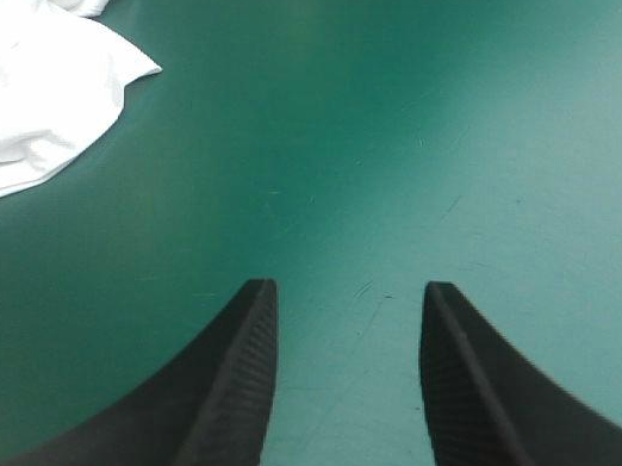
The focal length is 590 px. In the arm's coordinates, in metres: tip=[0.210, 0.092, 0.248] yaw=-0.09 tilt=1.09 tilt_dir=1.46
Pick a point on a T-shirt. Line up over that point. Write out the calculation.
T-shirt: pixel (35, 123)
Spot straight below the gripper: below the image
Offset right in the image: about -0.185 m
Offset up in the image: about 0.203 m
Image right, in the arm's axes = (cos(yaw), sin(yaw)) = (cos(-0.09), sin(-0.09)) = (0.996, -0.090)
Image up, in the arm's axes = (-sin(yaw), cos(yaw)) = (0.090, 0.996)
Move = offset right * image right + offset up * image up = -0.185 * (0.996, -0.090) + 0.203 * (0.090, 0.996) = (-0.166, 0.219) m
Target = tip + move = (0.210, 0.092) + (-0.166, 0.219) = (0.044, 0.311) m
Length of the move = sqrt((-0.166)^2 + 0.219^2) = 0.275 m
Lined up before moving (within 0.02 m)? 0.275 >= 0.02, so no
